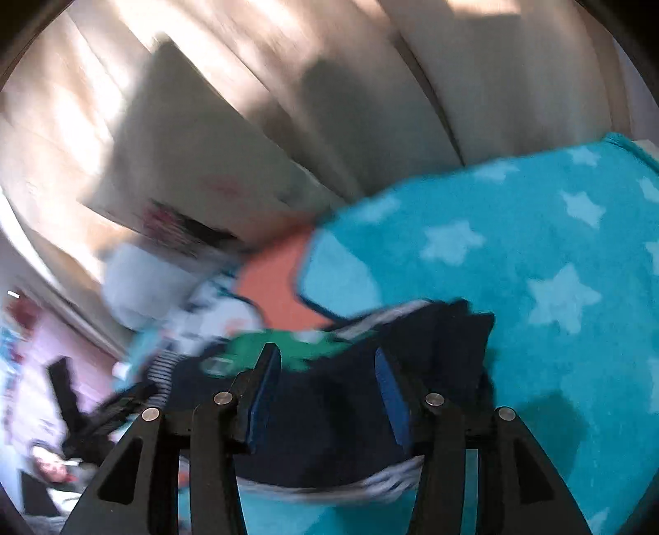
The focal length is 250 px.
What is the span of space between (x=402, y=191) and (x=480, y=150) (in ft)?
0.408

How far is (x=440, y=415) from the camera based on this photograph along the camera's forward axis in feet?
0.218

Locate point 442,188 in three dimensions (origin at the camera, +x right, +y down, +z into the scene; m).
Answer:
(0.132, -0.107, 0.251)

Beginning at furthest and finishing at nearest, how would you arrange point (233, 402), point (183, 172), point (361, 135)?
point (361, 135)
point (183, 172)
point (233, 402)

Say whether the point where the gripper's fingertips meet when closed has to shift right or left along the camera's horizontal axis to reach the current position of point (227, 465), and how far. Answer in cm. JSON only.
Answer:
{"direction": "left", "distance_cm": 2.6}

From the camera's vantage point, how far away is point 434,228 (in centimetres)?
22.6

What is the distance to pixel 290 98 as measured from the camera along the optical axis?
0.733 ft

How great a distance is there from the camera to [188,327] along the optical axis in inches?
15.53

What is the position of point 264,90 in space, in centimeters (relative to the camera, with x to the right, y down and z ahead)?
(-6.7, -21.1, 21.3)

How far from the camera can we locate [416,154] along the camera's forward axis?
10.71 inches

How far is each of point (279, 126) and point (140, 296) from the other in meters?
0.404

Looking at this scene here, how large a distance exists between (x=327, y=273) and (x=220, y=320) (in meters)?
0.179

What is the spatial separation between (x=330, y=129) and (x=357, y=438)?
300 millimetres

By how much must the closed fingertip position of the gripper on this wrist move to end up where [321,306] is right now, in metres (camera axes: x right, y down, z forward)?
(-0.006, -0.013, 0.118)

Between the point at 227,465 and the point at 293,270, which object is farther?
the point at 293,270

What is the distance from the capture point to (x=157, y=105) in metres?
0.160

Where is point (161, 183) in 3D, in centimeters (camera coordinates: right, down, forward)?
(-19.6, -11.9, 24.0)

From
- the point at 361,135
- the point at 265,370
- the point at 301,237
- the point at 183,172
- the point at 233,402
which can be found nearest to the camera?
the point at 233,402

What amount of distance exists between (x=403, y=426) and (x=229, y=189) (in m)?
0.283

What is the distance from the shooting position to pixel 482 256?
178 mm

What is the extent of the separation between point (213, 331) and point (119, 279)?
285 millimetres

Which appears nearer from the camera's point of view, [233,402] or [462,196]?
[233,402]

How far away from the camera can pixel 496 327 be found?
0.140 metres

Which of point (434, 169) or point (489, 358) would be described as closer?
point (489, 358)

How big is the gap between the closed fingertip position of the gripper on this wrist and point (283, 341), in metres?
0.098

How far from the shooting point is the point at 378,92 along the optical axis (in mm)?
217

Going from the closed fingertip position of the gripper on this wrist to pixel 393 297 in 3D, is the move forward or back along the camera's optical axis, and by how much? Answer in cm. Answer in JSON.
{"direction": "forward", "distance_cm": 7.7}
